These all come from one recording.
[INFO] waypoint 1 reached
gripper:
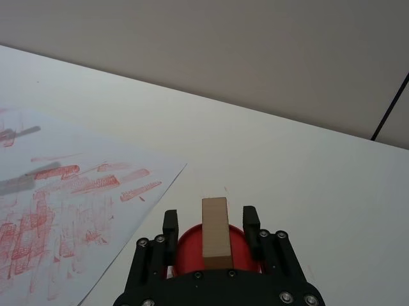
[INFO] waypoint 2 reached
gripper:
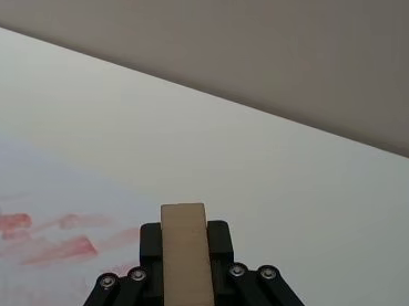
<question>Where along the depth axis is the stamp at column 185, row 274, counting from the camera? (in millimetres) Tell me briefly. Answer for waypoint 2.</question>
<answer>Roughly 150 mm from the viewpoint.</answer>
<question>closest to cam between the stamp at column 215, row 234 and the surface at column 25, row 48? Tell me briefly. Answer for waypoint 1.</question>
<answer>The stamp at column 215, row 234.</answer>
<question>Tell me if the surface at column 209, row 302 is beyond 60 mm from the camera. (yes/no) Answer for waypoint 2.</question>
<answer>yes</answer>
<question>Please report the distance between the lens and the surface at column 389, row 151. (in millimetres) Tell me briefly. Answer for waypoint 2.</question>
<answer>375 mm from the camera.</answer>
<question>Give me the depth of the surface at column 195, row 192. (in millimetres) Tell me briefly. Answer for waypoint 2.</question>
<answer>318 mm.</answer>
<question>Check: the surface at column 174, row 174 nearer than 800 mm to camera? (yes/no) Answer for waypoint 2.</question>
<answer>yes</answer>
